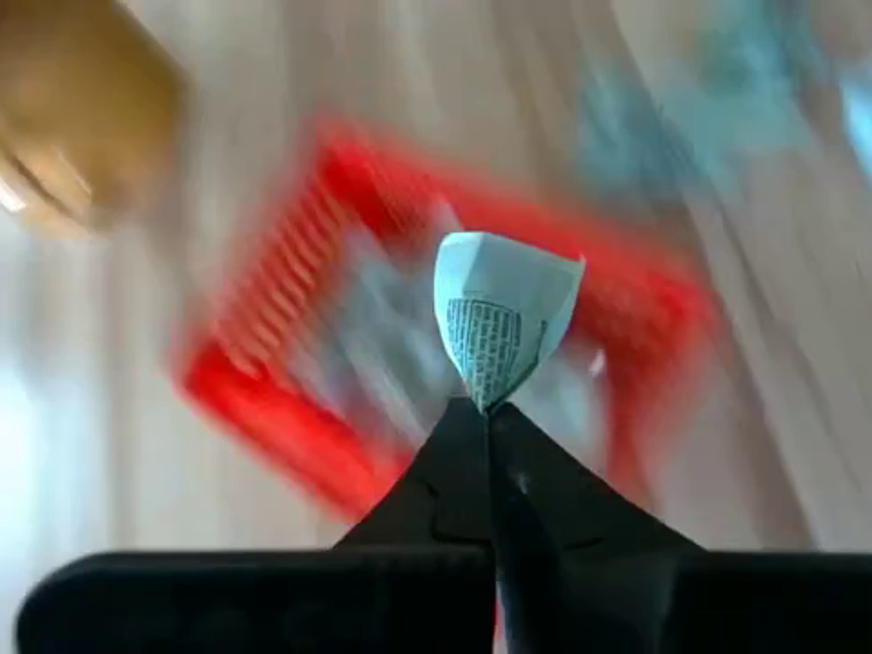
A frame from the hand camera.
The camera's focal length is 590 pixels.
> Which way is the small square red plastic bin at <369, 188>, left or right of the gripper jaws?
Left.
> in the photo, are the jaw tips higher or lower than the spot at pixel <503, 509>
Higher.
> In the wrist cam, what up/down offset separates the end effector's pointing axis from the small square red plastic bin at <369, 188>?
2.9 centimetres up.
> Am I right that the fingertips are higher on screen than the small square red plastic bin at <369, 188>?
No.
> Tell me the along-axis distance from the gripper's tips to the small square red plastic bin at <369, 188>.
14.5 centimetres.
